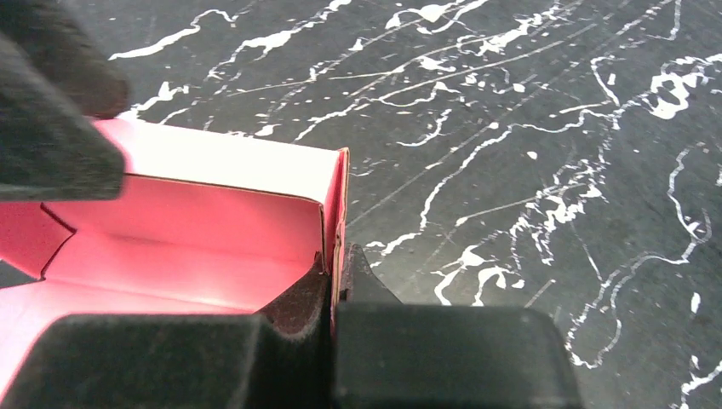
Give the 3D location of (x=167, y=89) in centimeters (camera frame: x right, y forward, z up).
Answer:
(-10.9, 20.5, 6.7)

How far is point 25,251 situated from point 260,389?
0.508 feet

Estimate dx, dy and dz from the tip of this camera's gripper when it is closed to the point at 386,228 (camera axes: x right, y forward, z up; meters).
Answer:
(0.020, 0.029, 0.008)

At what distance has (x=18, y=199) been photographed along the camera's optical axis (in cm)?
7.1

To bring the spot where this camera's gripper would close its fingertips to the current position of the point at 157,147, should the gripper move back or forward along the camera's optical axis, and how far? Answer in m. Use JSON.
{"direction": "back", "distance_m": 0.052}

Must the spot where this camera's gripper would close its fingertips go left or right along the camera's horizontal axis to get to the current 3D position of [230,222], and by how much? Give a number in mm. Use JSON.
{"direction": "left", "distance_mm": 39}

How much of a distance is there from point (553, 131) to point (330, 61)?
137mm

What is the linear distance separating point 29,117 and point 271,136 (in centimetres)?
13.5

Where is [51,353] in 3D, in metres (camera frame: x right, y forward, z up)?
(-0.026, 0.031, -0.012)

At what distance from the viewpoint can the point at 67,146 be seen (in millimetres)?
70

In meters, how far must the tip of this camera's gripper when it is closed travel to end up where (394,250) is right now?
0.034

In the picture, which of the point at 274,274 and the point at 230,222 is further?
the point at 274,274

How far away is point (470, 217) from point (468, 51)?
0.117 metres

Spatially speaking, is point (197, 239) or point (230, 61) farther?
point (230, 61)

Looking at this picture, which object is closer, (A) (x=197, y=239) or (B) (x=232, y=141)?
(B) (x=232, y=141)

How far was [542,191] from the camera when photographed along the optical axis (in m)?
0.194

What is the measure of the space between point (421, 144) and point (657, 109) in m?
0.154

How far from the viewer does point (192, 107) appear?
0.201 m

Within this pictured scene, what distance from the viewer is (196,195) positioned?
0.120 metres

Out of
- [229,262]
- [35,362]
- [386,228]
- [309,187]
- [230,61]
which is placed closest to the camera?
[35,362]

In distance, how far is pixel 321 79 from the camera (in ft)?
0.707

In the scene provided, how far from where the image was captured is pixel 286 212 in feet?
0.398

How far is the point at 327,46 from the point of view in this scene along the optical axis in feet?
0.746

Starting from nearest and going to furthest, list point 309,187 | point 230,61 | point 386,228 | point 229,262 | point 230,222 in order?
point 309,187 → point 230,222 → point 229,262 → point 386,228 → point 230,61

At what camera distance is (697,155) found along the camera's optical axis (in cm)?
21.1

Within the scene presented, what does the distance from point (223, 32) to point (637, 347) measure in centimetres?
27.6

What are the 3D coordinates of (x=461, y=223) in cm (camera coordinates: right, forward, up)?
(4.9, 18.2, -0.8)
